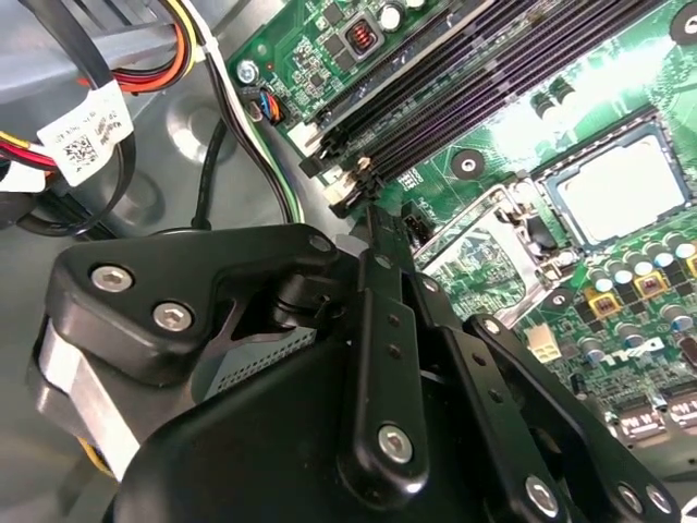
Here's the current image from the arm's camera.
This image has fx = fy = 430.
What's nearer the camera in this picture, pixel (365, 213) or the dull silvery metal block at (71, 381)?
The dull silvery metal block at (71, 381).

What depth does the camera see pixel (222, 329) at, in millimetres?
99 mm.

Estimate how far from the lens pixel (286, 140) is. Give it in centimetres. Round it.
16 cm.

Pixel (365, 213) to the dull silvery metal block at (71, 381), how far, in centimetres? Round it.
10 cm.

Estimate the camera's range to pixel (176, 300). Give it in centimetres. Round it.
8 cm.

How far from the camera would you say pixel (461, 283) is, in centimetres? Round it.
19 cm.

